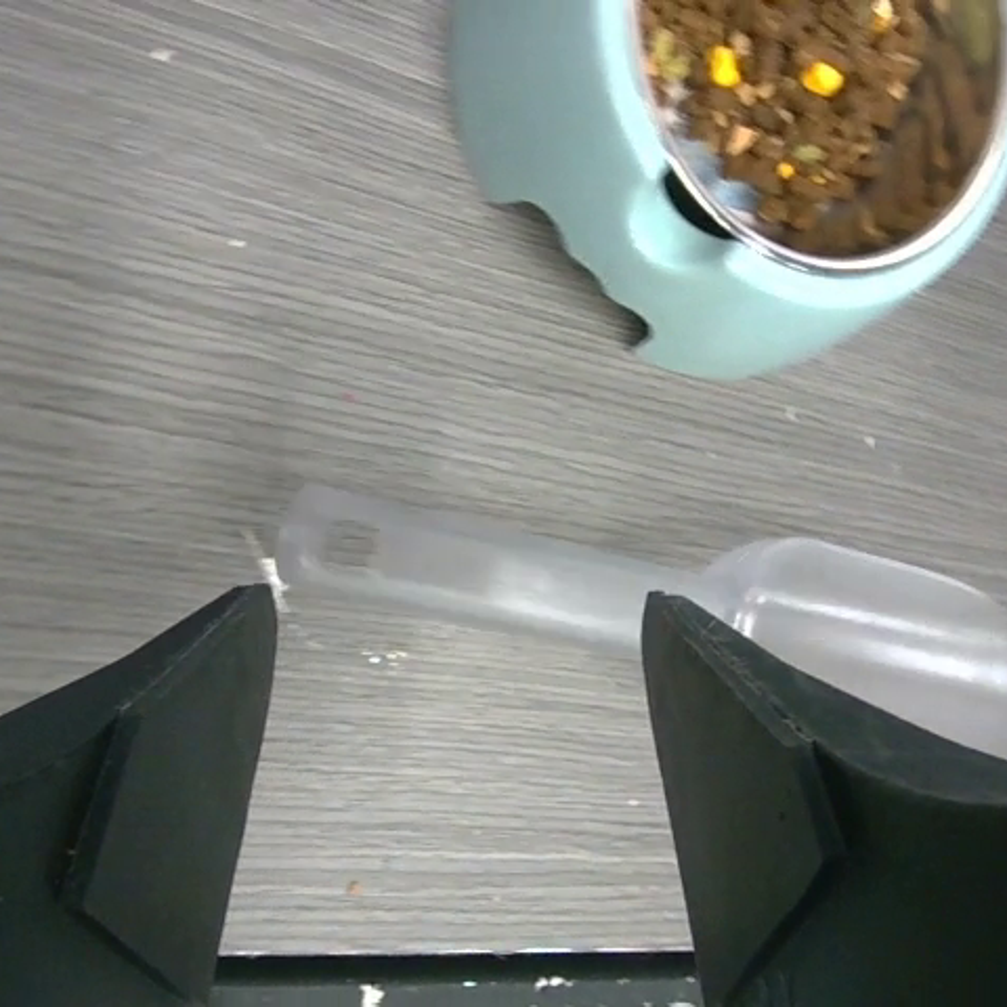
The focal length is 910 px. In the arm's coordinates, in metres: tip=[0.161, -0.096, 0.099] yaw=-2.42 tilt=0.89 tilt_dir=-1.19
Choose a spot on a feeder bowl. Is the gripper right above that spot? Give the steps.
Feeder bowl: pixel (573, 145)
Going straight down, the gripper lands at: (321, 560)
Error right in the image: about 0.050 m
Error up in the image: about 0.099 m
Image right, in the arm's axes = (cos(yaw), sin(yaw)) = (cos(-2.42), sin(-2.42)) = (-0.751, -0.661)
Image up, in the arm's axes = (-sin(yaw), cos(yaw)) = (0.661, -0.751)
Move = error right * image right + error up * image up = 0.050 * (-0.751, -0.661) + 0.099 * (0.661, -0.751) = (0.028, -0.107) m
Goal = tip + move = (0.161, -0.096) + (0.028, -0.107) = (0.189, -0.203) m
Length of the move = sqrt(0.028^2 + (-0.107)^2) = 0.111 m
Lined up (within 0.02 m)? 0.111 >= 0.02, so no
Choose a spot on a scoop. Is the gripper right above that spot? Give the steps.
Scoop: pixel (875, 624)
Going straight down, the gripper lands at: (321, 560)
Error right in the image: about 0.185 m
Error up in the image: about -0.029 m
Image right, in the arm's axes = (cos(yaw), sin(yaw)) = (cos(-2.42), sin(-2.42)) = (-0.751, -0.661)
Image up, in the arm's axes = (-sin(yaw), cos(yaw)) = (0.661, -0.751)
Move = error right * image right + error up * image up = 0.185 * (-0.751, -0.661) + (-0.029) * (0.661, -0.751) = (-0.158, -0.101) m
Goal = tip + move = (0.161, -0.096) + (-0.158, -0.101) = (0.003, -0.197) m
Length of the move = sqrt((-0.158)^2 + (-0.101)^2) = 0.188 m
Lined up (within 0.02 m)? 0.188 >= 0.02, so no
